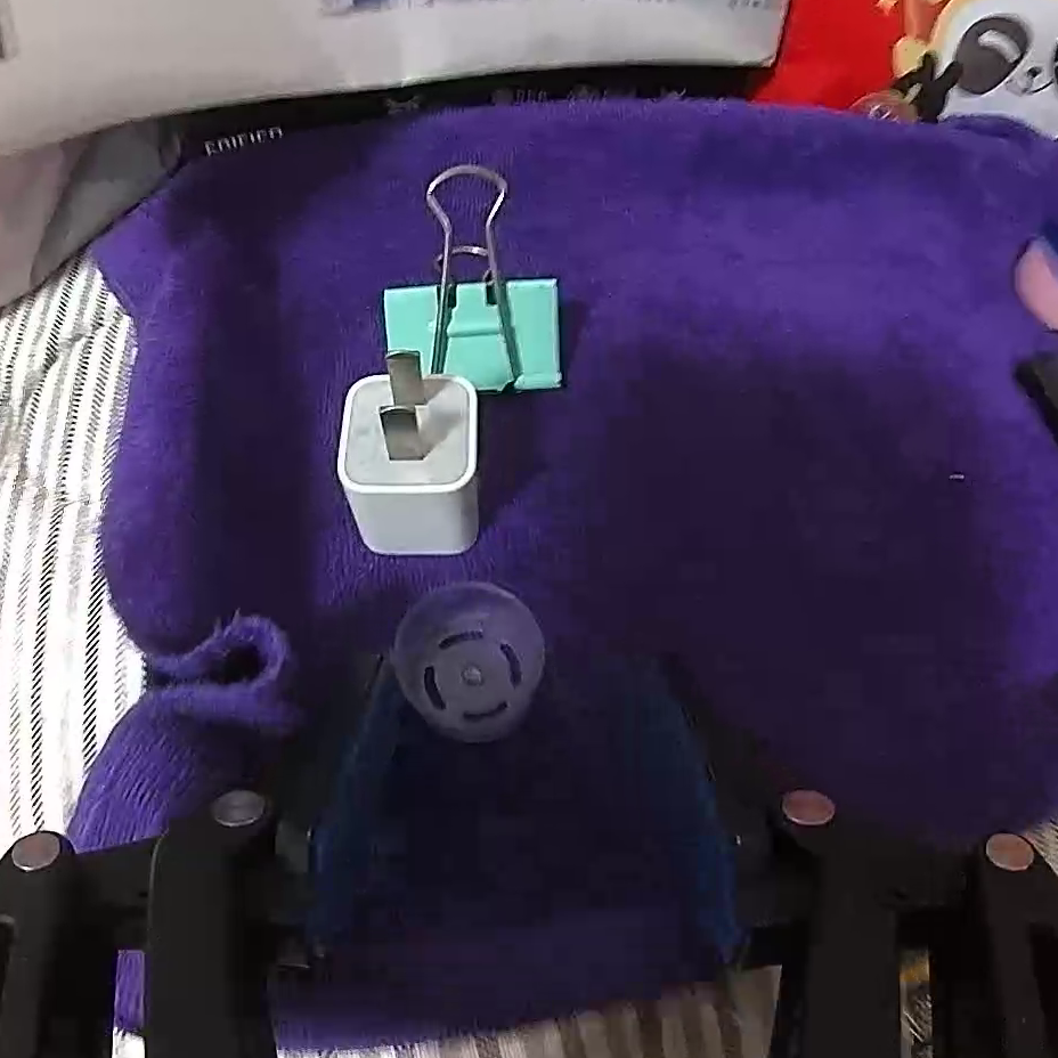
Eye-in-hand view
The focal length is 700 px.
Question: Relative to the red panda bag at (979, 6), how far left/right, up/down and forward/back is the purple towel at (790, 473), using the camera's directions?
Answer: 102 mm to the left, then 174 mm down, then 4 mm back.

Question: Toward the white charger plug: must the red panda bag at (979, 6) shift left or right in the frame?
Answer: Left.

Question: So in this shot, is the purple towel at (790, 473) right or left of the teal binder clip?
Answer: Right.

